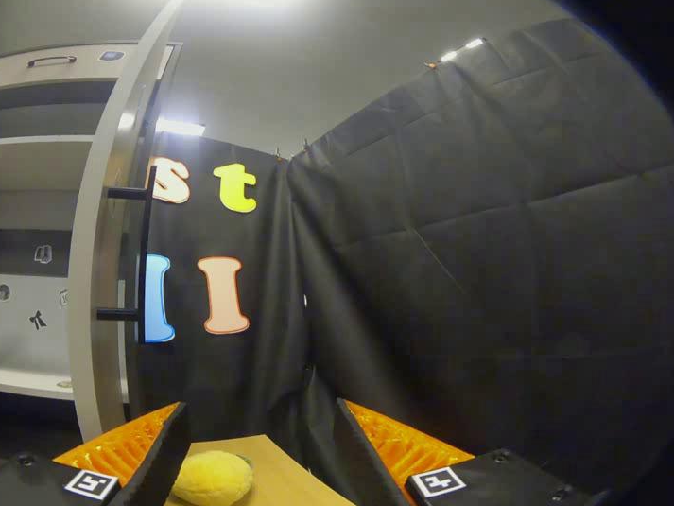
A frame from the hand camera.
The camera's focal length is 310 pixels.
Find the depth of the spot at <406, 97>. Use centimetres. Maybe 88.3 centimetres.
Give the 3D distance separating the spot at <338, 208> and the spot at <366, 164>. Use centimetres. roughly 20.2 centimetres
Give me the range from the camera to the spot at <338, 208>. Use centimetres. 105.5 centimetres from the camera.
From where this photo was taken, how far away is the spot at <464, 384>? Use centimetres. 66.1 centimetres from the camera.
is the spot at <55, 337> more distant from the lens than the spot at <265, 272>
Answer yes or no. No.
